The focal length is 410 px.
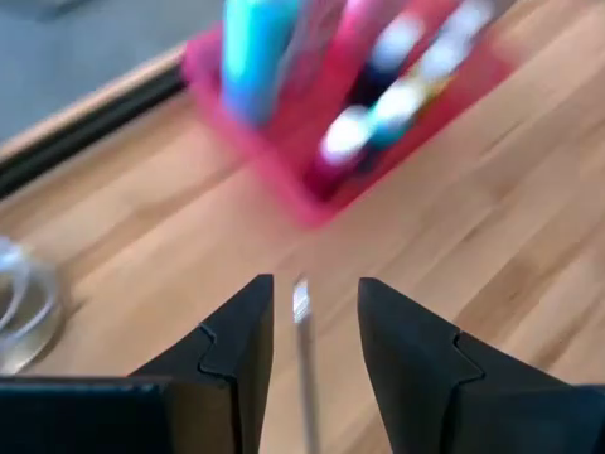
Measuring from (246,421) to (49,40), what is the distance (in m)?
1.642

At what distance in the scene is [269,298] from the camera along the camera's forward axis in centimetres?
9.1

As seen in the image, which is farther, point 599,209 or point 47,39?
point 47,39

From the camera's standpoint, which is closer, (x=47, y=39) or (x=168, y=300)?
(x=168, y=300)

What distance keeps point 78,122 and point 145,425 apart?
37.6cm

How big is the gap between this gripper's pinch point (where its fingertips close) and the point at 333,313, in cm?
24.3

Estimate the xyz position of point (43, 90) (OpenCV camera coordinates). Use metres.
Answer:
(-0.830, -0.439, 1.256)

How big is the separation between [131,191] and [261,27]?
0.177m

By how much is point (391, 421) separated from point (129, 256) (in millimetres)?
290

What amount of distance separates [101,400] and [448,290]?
373 millimetres

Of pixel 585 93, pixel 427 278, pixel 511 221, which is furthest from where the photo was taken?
pixel 585 93

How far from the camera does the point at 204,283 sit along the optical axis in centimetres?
33.2

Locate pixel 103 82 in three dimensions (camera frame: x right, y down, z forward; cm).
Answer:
(-65.5, -47.6, 130.7)

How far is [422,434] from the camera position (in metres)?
0.070

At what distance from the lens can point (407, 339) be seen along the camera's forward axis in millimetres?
74

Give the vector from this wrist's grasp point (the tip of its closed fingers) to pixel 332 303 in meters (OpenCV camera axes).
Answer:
(0.021, 0.045, 0.239)

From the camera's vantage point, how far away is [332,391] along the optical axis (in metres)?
0.325

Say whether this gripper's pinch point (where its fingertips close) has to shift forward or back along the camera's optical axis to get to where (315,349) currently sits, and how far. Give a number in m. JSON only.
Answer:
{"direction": "forward", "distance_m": 0.223}

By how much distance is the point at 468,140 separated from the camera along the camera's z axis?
434 mm

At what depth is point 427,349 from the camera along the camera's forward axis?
0.068 m

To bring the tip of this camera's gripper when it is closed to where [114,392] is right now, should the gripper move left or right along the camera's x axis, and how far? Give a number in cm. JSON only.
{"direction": "left", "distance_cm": 2.0}

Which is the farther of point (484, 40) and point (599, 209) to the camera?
point (599, 209)

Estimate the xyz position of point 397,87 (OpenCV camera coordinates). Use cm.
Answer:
(7.1, -10.5, 31.3)

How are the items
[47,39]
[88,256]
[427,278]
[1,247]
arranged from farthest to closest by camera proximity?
1. [47,39]
2. [427,278]
3. [88,256]
4. [1,247]

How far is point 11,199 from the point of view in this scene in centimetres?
32.0

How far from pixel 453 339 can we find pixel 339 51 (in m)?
0.405

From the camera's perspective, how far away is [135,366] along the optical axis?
301 mm
